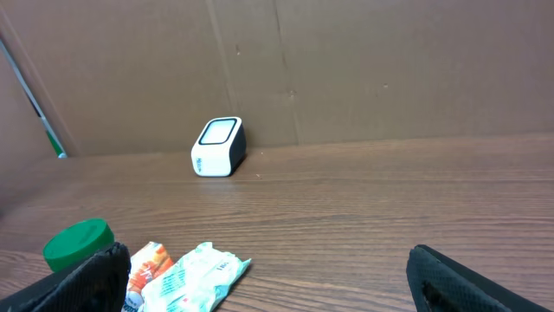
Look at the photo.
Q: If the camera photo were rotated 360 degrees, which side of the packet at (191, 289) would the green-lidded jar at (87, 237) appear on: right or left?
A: left
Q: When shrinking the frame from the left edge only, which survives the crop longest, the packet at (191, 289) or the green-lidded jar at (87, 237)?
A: the packet
